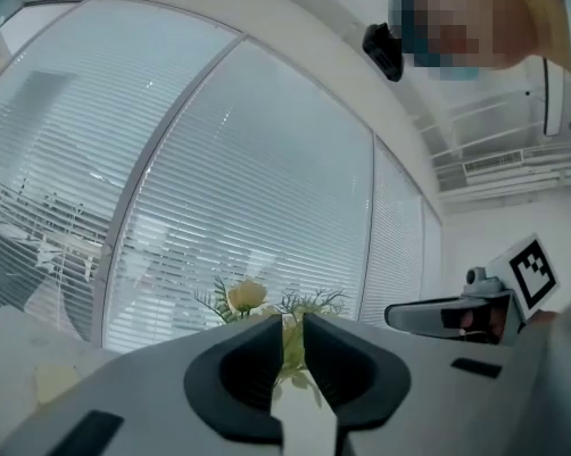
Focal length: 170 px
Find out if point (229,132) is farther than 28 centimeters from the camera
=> yes
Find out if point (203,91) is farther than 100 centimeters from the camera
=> no
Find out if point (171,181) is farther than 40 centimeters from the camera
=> yes
